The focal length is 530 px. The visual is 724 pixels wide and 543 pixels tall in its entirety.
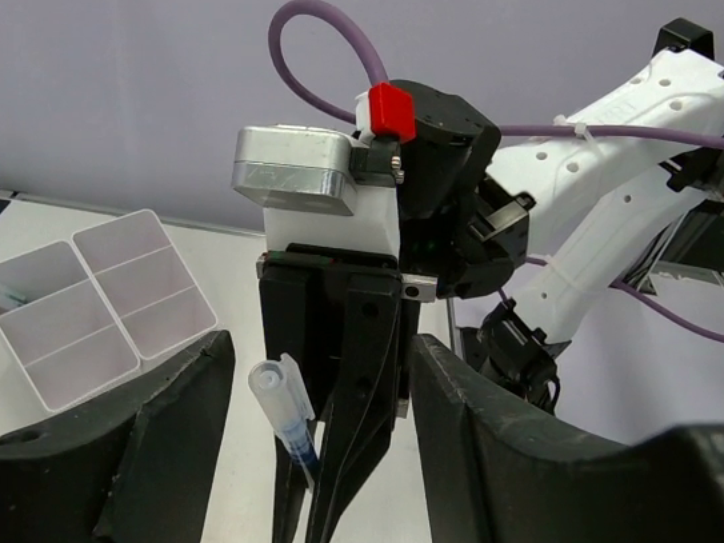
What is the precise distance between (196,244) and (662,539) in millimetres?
780

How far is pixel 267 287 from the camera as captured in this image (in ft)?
0.71

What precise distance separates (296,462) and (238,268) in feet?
1.86

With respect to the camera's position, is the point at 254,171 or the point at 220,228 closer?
the point at 254,171

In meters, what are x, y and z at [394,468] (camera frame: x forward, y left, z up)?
(0.567, -0.035, -0.215)

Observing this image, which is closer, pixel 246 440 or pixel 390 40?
pixel 246 440

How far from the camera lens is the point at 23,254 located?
50.9 centimetres

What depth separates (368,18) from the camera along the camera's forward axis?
63.4 cm

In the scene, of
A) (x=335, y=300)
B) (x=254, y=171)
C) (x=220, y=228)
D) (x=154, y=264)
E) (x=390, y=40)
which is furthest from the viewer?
(x=220, y=228)

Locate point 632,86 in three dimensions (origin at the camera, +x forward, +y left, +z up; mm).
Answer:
(383, -193, 132)

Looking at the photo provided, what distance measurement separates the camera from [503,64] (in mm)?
665

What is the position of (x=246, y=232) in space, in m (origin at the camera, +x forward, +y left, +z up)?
(0.813, 0.181, 0.060)

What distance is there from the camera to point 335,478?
211mm

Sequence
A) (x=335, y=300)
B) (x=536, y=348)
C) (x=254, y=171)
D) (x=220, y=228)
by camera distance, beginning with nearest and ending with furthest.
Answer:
(x=254, y=171) → (x=335, y=300) → (x=536, y=348) → (x=220, y=228)

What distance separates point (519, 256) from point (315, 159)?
0.684 feet

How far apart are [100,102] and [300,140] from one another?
659mm

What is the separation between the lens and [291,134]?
18.5cm

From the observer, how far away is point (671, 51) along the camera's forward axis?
392mm

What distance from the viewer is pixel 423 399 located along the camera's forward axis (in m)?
0.10

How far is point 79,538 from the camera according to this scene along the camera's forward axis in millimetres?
59

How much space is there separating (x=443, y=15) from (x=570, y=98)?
200 millimetres

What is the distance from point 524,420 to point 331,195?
0.12 m
